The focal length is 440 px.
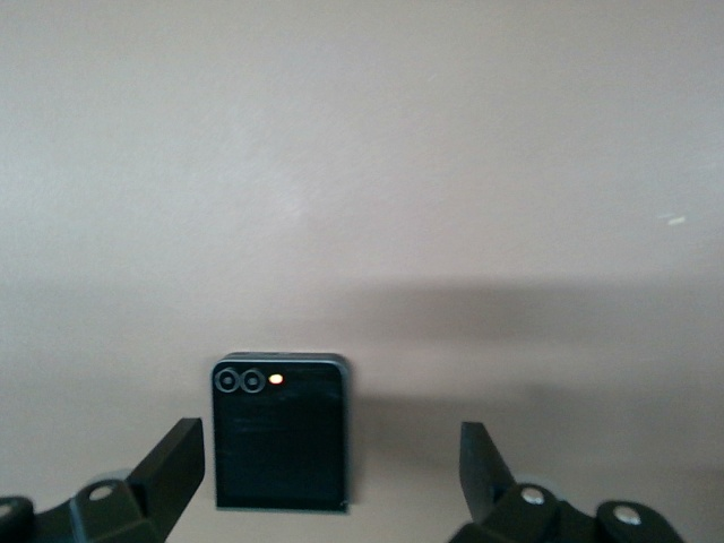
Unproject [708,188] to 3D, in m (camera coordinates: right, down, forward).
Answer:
(0.173, -0.043, 0.218)

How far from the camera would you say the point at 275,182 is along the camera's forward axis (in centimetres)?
23.5

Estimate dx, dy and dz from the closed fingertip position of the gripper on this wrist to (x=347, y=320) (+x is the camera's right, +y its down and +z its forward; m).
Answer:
(0.002, -0.034, 0.073)

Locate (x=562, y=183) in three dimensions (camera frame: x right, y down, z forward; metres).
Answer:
(0.101, -0.046, 0.223)

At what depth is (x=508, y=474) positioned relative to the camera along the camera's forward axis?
0.384 ft

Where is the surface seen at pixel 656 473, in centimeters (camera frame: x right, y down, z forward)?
(15.5, 10.6, 23.0)

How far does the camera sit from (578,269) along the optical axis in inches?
8.87

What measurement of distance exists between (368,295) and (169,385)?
0.125 m

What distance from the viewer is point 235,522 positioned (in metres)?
0.250

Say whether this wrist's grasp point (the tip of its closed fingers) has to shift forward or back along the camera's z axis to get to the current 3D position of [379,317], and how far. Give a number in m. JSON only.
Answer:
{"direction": "forward", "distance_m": 0.071}

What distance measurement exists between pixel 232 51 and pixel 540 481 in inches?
11.14

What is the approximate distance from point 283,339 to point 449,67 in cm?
16.8

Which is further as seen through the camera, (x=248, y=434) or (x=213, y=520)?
(x=213, y=520)

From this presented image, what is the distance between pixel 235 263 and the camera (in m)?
0.240

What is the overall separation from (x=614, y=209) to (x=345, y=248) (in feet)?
0.458

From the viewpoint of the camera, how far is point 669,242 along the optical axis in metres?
0.221

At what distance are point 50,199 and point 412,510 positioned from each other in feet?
0.881

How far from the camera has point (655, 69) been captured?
21.6 cm

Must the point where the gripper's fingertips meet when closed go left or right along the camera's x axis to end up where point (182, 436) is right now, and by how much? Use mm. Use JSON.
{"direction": "left", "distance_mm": 45}

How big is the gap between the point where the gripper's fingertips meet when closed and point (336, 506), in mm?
90

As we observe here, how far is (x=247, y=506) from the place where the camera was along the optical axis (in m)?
0.230

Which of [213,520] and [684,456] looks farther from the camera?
[213,520]

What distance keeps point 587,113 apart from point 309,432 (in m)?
0.215

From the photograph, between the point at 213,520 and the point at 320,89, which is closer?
the point at 320,89

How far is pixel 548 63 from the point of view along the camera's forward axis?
0.219 metres
